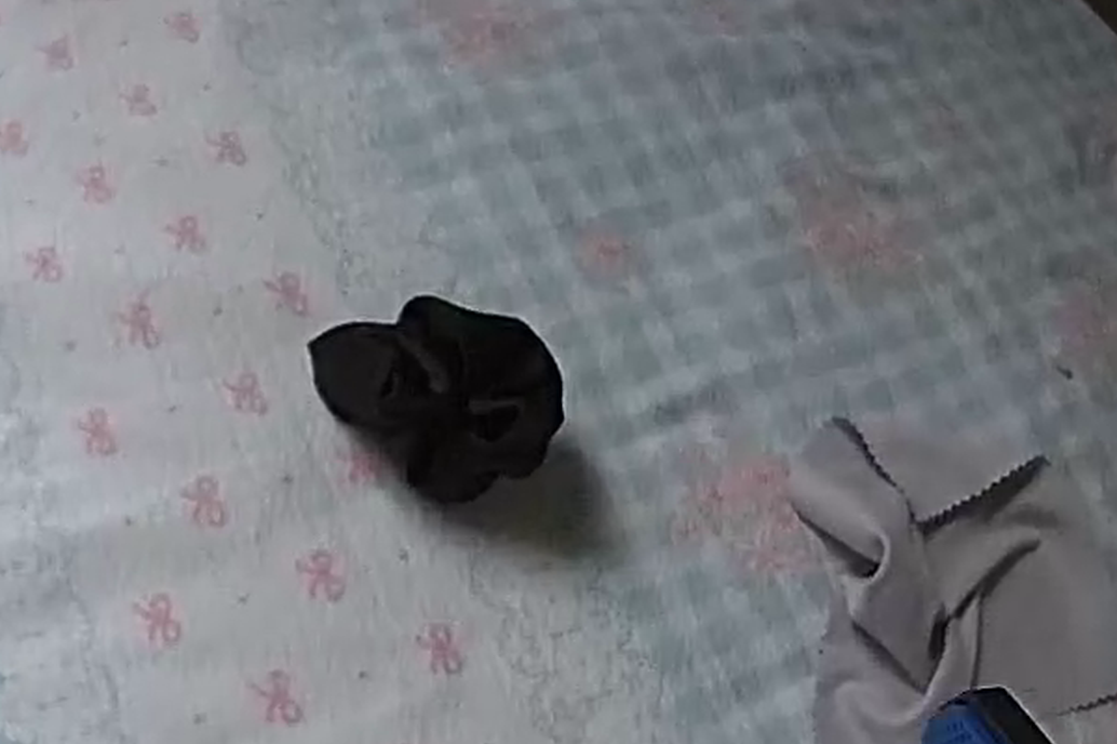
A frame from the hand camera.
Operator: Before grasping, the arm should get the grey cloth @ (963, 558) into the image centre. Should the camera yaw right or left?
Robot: right
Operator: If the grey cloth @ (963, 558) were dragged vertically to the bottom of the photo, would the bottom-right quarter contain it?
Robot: yes
